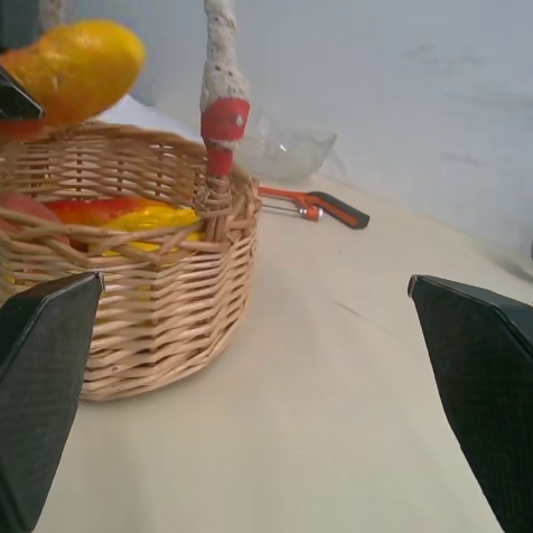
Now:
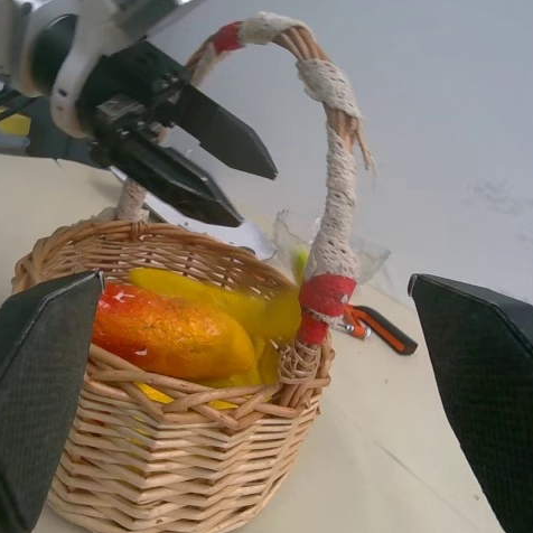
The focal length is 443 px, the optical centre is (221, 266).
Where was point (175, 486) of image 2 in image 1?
[120, 332]
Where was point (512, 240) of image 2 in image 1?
[451, 104]
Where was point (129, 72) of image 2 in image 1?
out of view
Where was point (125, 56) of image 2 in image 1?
out of view
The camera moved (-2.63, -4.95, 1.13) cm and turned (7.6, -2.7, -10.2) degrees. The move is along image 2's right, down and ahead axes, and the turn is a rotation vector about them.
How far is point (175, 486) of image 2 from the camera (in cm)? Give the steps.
Match in image 1: (120, 332)
Lens distortion: small
Corrected for the turn = (120, 332) rotated by (-7.6, 2.7, 10.2) degrees = (124, 375)
Disparity in y = 375 - 486 = -111 px
Pixels from centre = 375 - 266 = 109 px
Depth = (focal length × move down - pixels from centre × move ahead) / disparity = (443 × (-4.95) - 109 × 1.13) / (-111) = (-2192.85 - 123.17) / (-111) = -2316.02 / (-111) = 20.9 cm
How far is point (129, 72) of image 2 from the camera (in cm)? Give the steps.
Match in image 1: out of view, so can't triangulate
Estimated depth ≈ 20.6 cm
